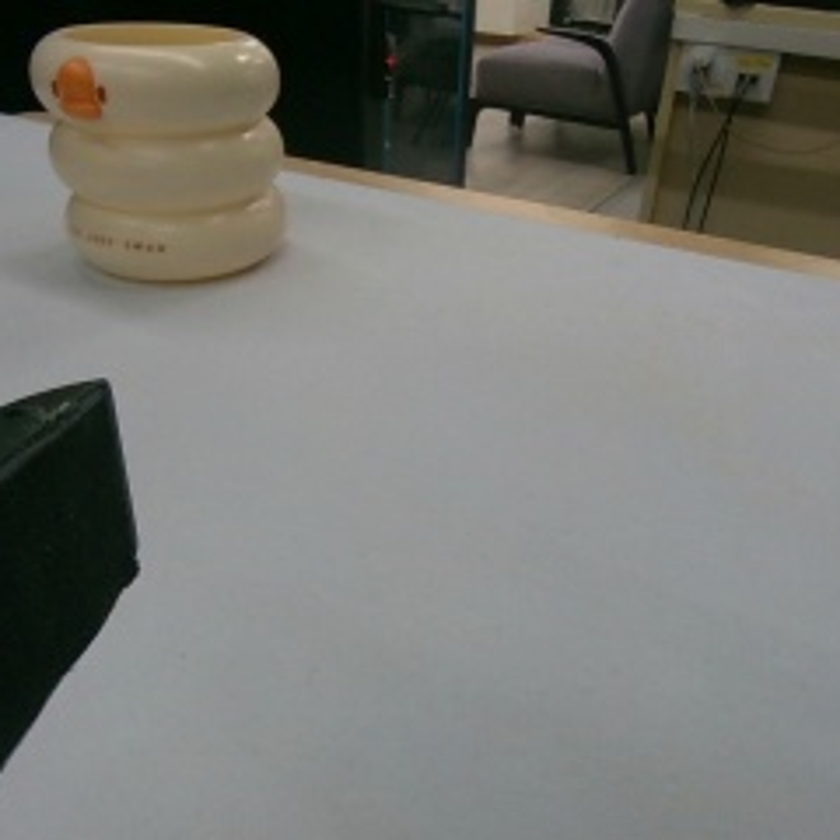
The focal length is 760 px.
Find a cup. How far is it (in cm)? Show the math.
Position in the image: (155, 92)
Opposite edges: (51, 156), (282, 144)
Size in the image = sqrt((282 - 51)**2 + (156 - 144)**2) = 231 px
Physical size ~ 9.9 cm
Distance = focal length * physical size / size in the image = 760 * 9.9 / 231 = 32.6 cm
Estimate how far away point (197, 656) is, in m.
0.177
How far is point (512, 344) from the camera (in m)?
0.320
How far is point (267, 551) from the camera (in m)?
0.207
